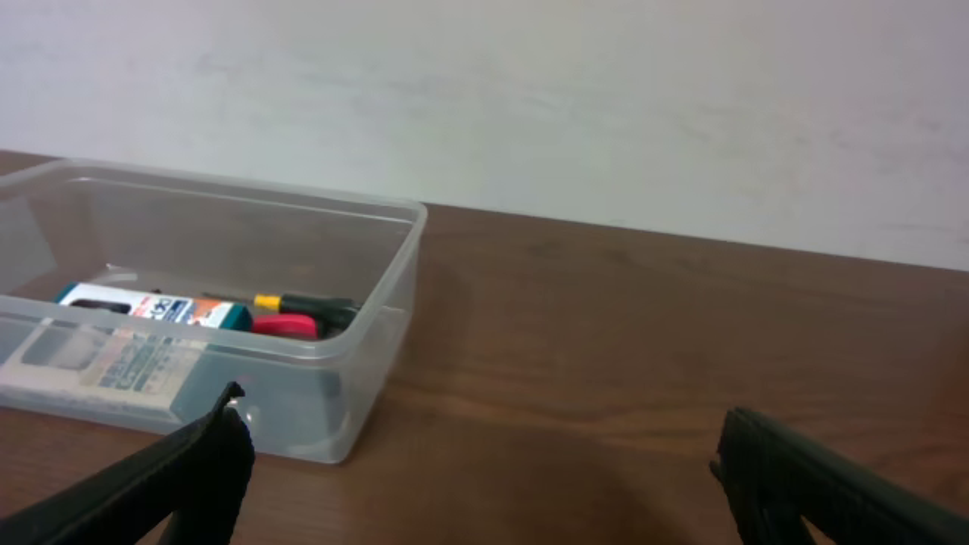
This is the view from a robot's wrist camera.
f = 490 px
how far do the fingers have to go forward to get to the screwdriver
=> about 255 millimeters
how far do the fingers have to go forward to get to the container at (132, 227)
=> about 324 millimeters
The screwdriver: left or right of the hand?
=> left
Test item: indicate whether the container is located left or right of the gripper.
=> left
